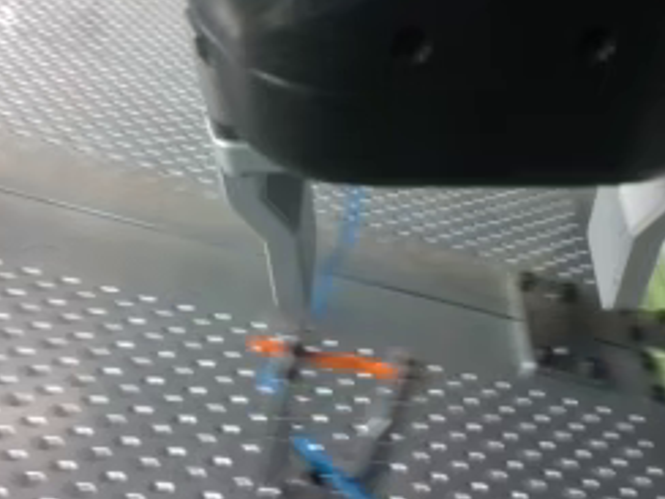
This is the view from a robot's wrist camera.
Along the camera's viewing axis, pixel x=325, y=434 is 39.6 centimeters out.
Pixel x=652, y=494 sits 41.3 centimeters from the camera.
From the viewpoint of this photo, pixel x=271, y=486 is 36.5 centimeters away.
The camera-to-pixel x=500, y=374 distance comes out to 46.7 centimeters.
